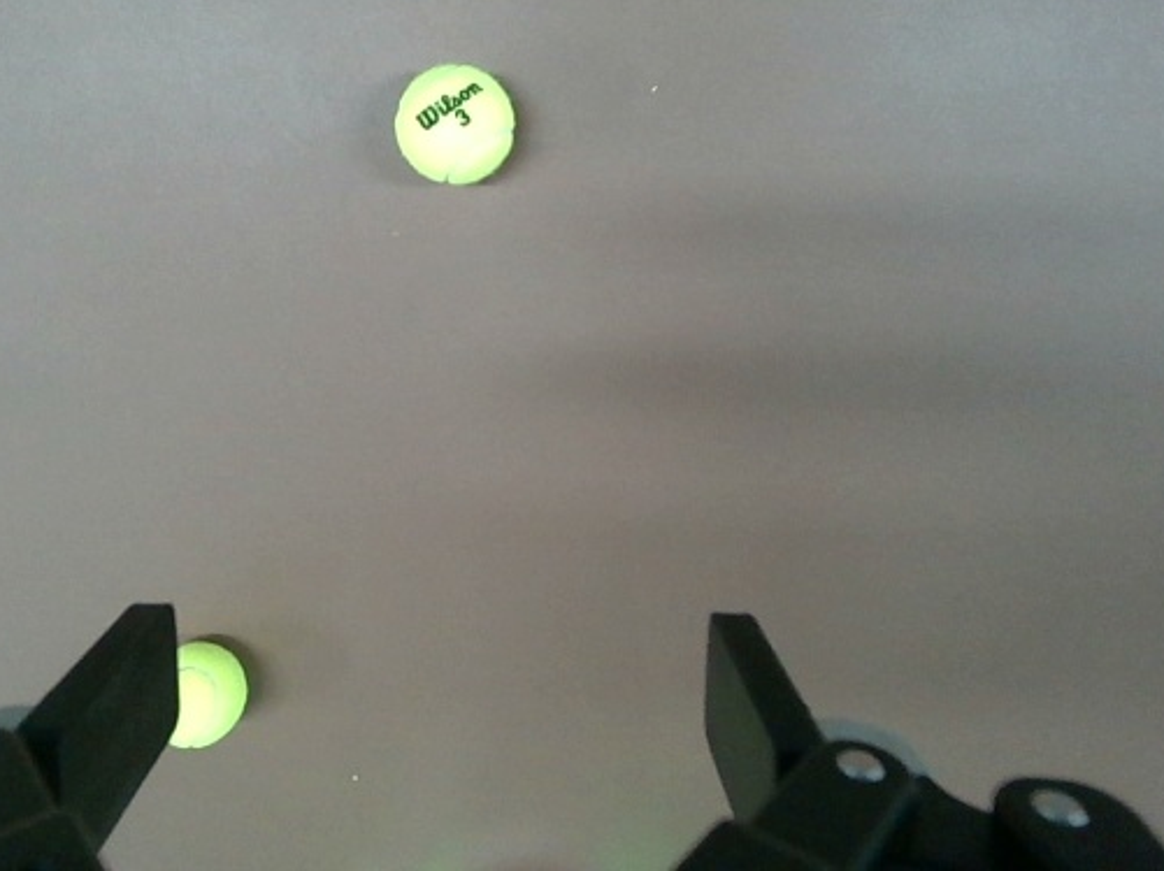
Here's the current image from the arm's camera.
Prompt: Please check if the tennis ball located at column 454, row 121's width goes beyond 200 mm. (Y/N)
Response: N

